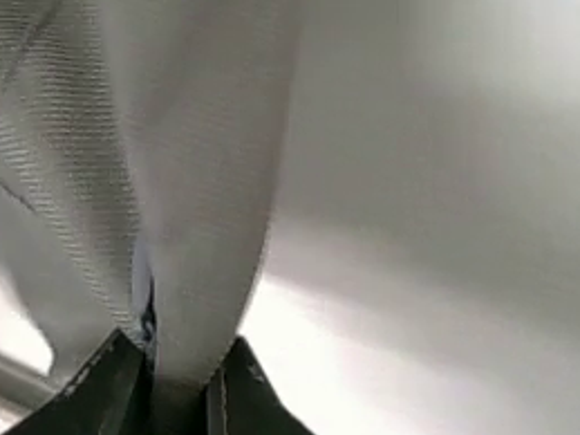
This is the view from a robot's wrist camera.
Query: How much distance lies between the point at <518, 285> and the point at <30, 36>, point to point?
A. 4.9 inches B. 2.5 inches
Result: A
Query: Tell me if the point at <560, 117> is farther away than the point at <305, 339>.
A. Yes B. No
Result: B
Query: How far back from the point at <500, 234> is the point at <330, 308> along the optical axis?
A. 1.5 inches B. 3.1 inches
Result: A
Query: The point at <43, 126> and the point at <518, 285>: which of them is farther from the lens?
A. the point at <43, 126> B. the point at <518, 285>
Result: B
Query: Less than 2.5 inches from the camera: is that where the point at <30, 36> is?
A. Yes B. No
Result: B
